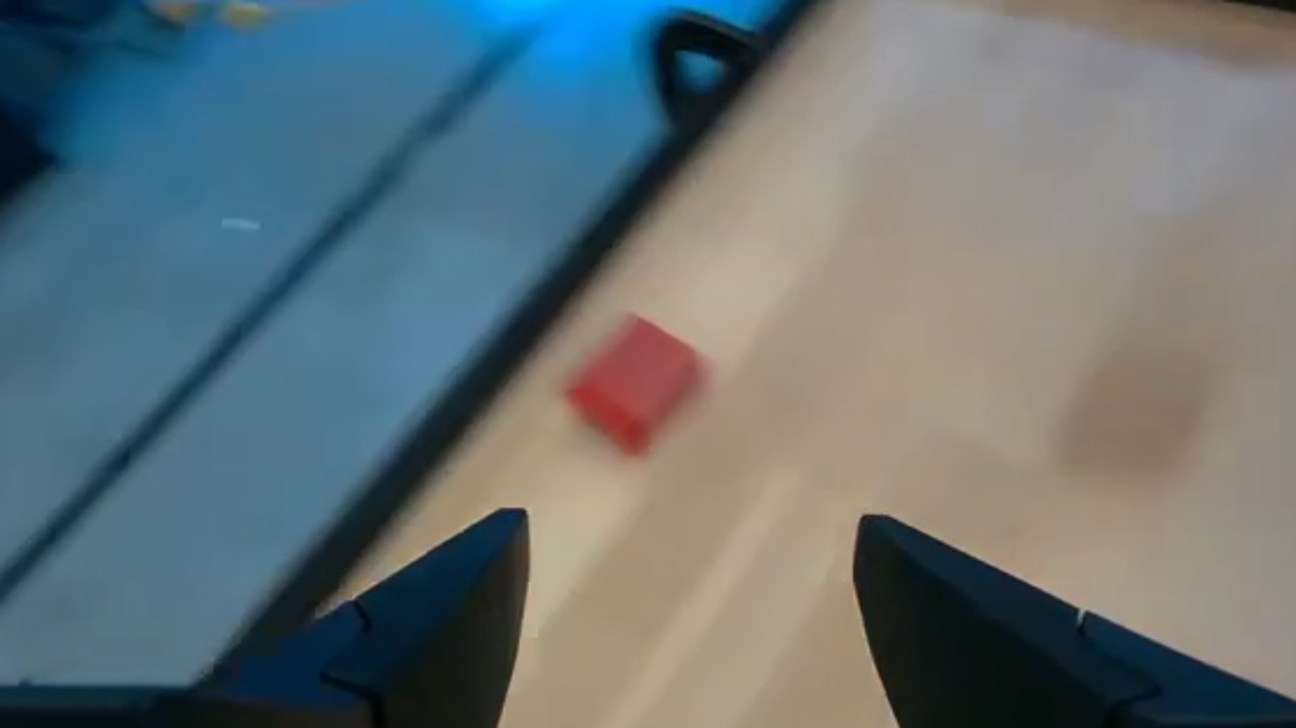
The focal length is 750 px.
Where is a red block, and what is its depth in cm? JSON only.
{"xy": [624, 392], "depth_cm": 35.9}
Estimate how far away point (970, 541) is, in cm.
31.5
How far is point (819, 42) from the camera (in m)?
0.477
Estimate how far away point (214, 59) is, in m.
2.293
